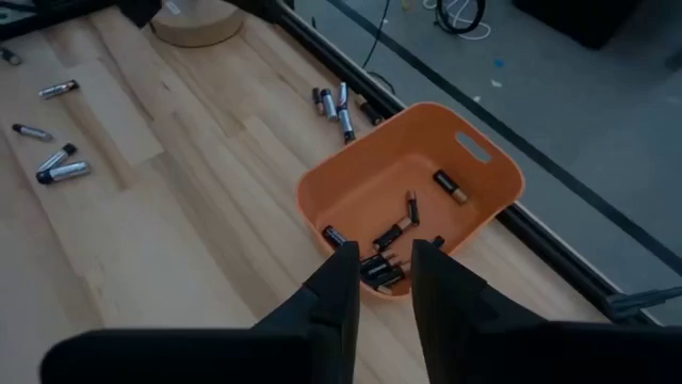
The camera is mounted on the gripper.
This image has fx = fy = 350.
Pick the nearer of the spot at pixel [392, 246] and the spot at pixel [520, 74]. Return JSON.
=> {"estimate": "spot at pixel [392, 246]"}
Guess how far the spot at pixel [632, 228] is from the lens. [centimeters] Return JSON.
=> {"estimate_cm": 140}
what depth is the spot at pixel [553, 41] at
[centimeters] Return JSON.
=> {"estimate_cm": 199}
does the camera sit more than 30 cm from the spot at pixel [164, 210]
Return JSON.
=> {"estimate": true}
